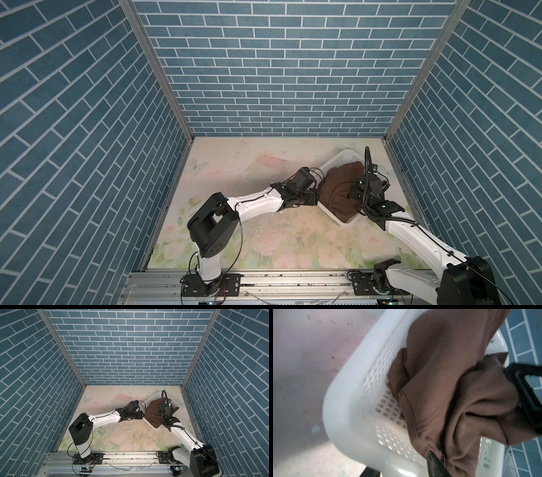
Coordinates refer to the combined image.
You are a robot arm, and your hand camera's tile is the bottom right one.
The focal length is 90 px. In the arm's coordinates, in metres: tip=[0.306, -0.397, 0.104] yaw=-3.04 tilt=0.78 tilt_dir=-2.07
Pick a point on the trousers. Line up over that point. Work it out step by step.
Trousers: at (447, 381)
Going straight down, the gripper lands at: (378, 436)
Offset right in the image ≈ 0.052 m
Offset up in the image ≈ 0.073 m
Image right, in the arm's axes = (cos(yaw), sin(yaw)) = (cos(-3.04), sin(-3.04)) = (-0.995, -0.101)
Image up, in the arm's axes = (-sin(yaw), cos(yaw)) = (0.101, -0.995)
Move = offset right × image right + offset up × image up = 0.052 × (-0.995, -0.101) + 0.073 × (0.101, -0.995) = (-0.044, -0.078) m
Goal = tip + move = (0.306, -0.397) + (-0.044, -0.078) = (0.262, -0.475) m
Distance to move = √((-0.044)² + (-0.078)²) = 0.090 m
Already lined up (within 0.02 m)? 0.090 ≥ 0.02, so no
